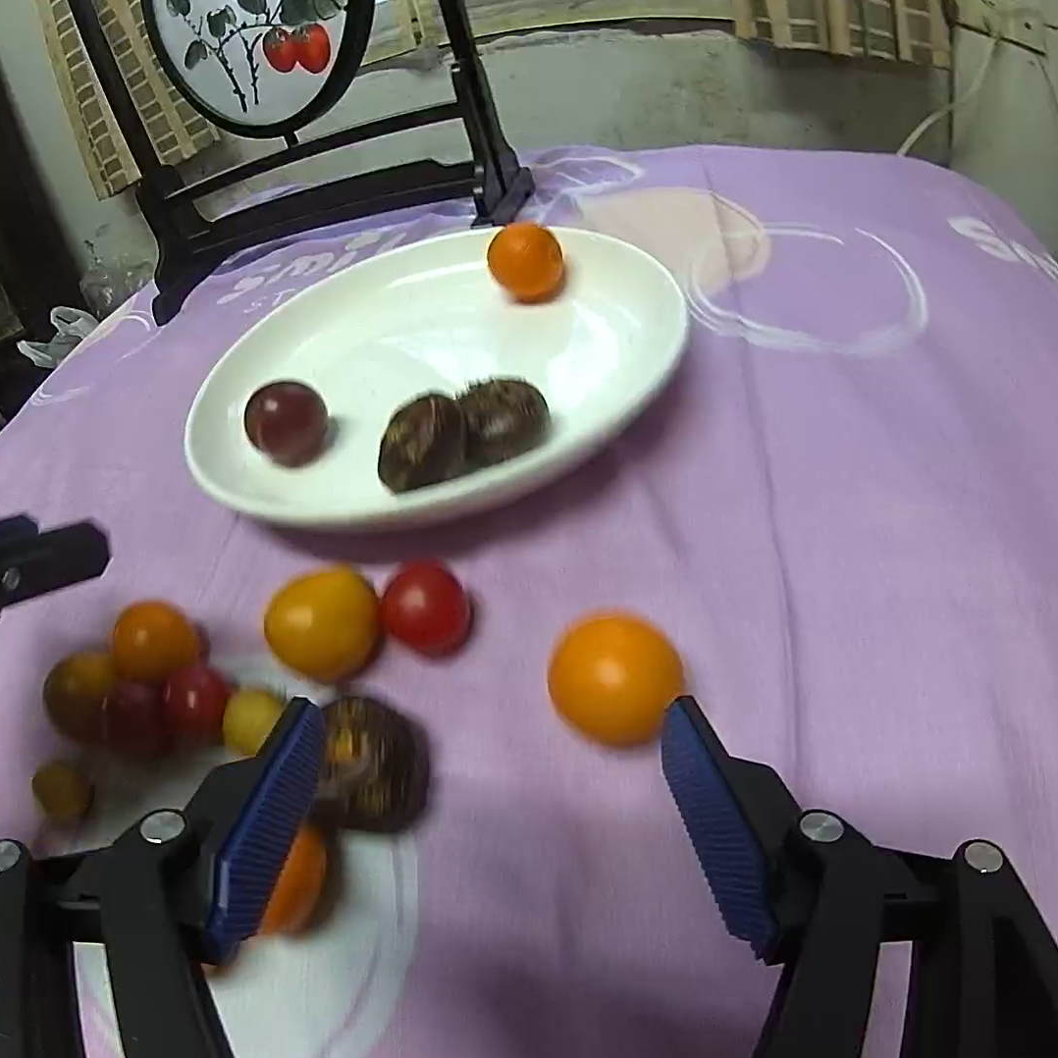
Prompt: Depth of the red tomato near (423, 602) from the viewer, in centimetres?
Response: ~19.2 cm

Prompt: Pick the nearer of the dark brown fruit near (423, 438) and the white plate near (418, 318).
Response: the dark brown fruit

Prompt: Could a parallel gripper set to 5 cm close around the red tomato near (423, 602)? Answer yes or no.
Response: yes

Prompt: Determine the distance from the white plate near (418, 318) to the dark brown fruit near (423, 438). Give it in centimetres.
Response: ~16.5 cm

